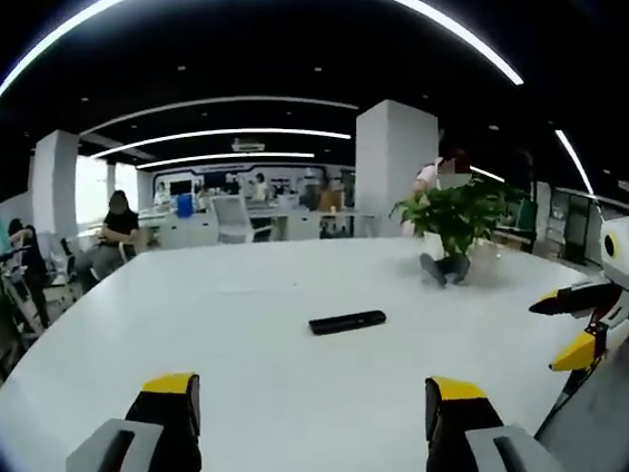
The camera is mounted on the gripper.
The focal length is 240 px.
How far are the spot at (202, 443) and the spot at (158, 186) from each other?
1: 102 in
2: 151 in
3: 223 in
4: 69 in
3
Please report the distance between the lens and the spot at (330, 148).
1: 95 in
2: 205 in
2
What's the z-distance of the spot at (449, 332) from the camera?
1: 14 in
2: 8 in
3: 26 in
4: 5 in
1
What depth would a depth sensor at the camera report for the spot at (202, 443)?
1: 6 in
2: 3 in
1
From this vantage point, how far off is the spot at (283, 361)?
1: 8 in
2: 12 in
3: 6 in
2
